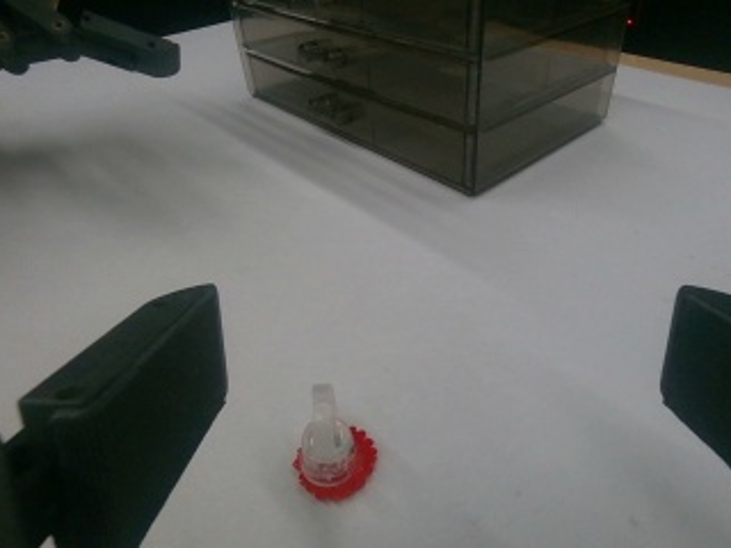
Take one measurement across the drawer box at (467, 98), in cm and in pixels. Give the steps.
True span: about 25.3 cm
Opposite edges: (254, 98), (611, 98)
Span in pixels = 611 - 254 = 357 px
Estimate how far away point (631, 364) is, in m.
0.171
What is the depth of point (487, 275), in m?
0.211
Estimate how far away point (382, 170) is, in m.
0.286
